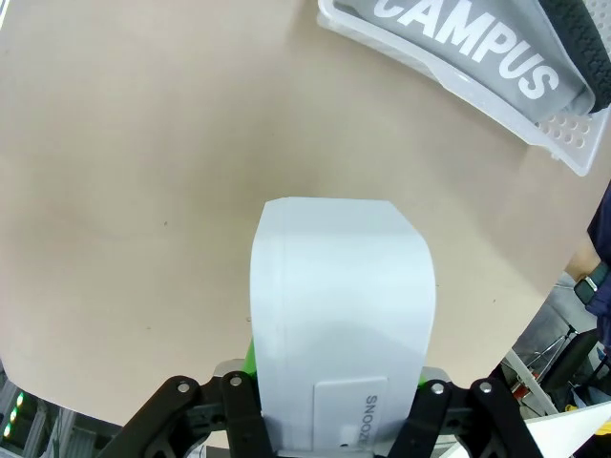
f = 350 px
Query: what depth is the spot at pixel (78,176) at
Tell me briefly.
Result: Somewhere near 20.8 centimeters.
Query: Where along the depth axis is the spot at pixel (305,353), counting from the camera? Tell me briefly.
Result: Looks like 8.2 centimeters.
Query: What depth does the camera see the white rounded box @ (340,304) at? Tell me briefly.
Result: It's 7.9 centimeters away.
Query: Say the depth of the spot at pixel (107,394). Tell me briefly.
Result: 30.4 centimeters from the camera.
Query: So how far is the spot at pixel (305,353) from the white rounded box @ (340,304)? Tell me briefly.
Result: Just about 1.5 centimeters.
Query: How much extra depth does the spot at pixel (549,379) have over the spot at pixel (285,319)? Tell me briefly.
Result: 129.8 centimeters more distance.
Query: How far from the camera would you say the spot at pixel (161,357) is? Tell me briefly.
Result: The depth is 29.0 centimeters.
Query: What depth does the camera see the spot at pixel (195,288) at? Tell me briefly.
Result: Roughly 26.3 centimeters from the viewpoint.
